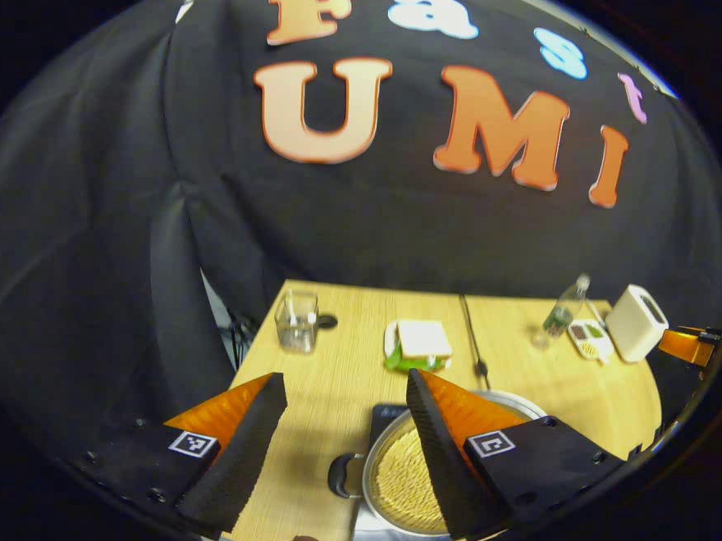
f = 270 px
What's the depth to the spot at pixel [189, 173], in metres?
about 0.547 metres
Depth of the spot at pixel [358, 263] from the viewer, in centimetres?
about 67.2 centimetres
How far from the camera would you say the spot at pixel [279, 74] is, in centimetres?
about 38.3 centimetres
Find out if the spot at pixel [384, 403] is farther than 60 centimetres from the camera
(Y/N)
N
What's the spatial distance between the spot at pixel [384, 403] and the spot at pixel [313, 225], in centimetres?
about 47.1 centimetres
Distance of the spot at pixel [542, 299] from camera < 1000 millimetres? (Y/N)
Y
